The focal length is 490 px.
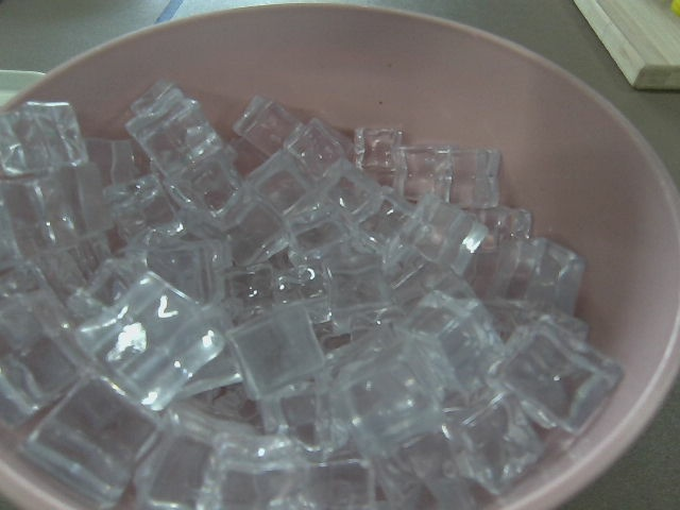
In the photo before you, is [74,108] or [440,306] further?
[74,108]

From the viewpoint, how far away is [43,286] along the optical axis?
133mm

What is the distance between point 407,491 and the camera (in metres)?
0.109

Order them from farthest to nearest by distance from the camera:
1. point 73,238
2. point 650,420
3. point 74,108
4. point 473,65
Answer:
point 473,65 → point 74,108 → point 73,238 → point 650,420

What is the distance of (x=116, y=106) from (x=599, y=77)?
1.076 feet

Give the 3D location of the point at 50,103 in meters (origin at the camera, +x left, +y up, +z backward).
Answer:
(0.095, 0.051, -0.162)

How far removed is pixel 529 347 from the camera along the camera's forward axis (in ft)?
0.384

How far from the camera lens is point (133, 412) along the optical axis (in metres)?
0.112

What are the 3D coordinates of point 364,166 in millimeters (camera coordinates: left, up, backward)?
(-10, 39, -212)

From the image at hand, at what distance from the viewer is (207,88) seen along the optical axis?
0.203m

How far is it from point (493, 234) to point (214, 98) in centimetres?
12.6

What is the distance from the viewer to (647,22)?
0.378 meters

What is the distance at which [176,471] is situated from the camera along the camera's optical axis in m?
0.106

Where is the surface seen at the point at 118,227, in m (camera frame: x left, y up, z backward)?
(0.073, 0.010, -0.164)

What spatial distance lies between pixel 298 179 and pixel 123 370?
0.342 ft

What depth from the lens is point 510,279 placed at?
0.530ft

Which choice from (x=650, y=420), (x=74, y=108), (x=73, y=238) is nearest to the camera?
(x=650, y=420)

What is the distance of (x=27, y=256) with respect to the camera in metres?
0.132

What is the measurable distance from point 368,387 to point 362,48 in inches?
5.71

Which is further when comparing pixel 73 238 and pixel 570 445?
pixel 73 238

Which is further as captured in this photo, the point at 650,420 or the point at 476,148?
the point at 476,148

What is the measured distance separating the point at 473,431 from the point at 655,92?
13.16 inches
